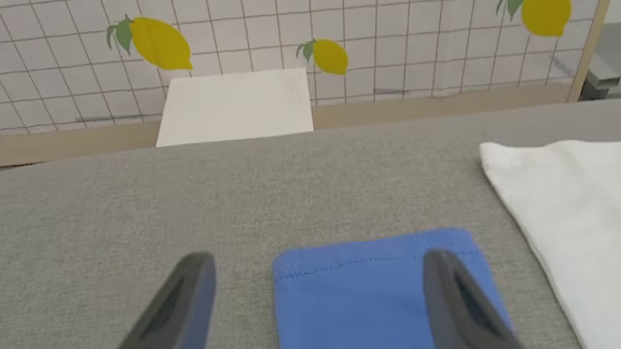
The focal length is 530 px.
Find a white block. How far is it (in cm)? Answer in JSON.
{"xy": [236, 107], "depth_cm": 77.0}
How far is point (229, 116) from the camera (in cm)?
75.2
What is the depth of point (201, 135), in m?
0.722
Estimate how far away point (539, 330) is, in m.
0.231
